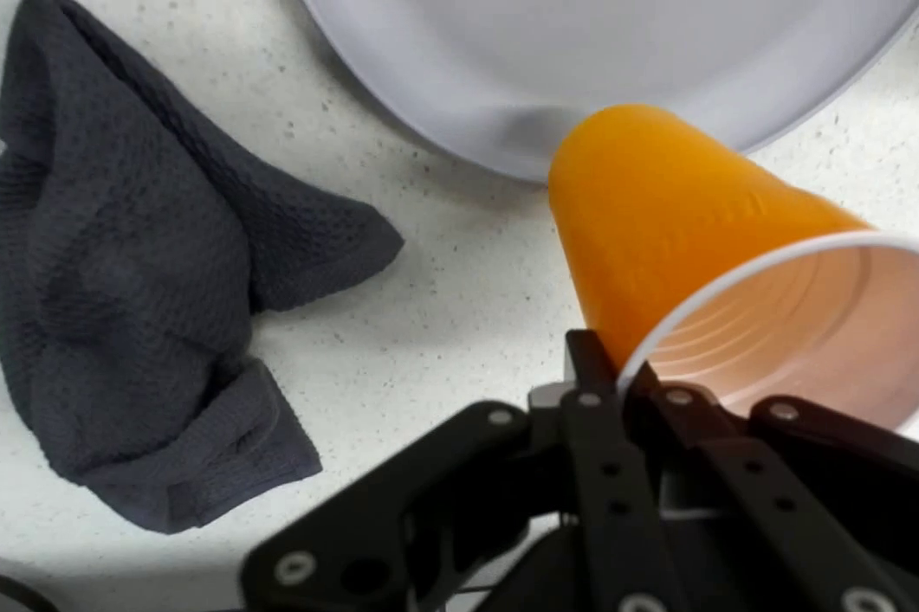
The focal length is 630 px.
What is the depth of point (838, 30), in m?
0.262
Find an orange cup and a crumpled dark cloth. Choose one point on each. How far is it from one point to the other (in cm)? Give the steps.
Orange cup: at (669, 190), depth: about 16.0 cm
Crumpled dark cloth: at (115, 277), depth: about 22.4 cm
Offset in the image plane: about 17.9 cm
Depth offset = 22.4 - 16.0 = 6.4 cm
Distance = sqrt(offset in the image plane^2 + depth offset^2) = sqrt(17.9^2 + 6.4^2) = 19.0 cm
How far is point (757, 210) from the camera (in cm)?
13.8
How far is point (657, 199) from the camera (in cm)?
16.1
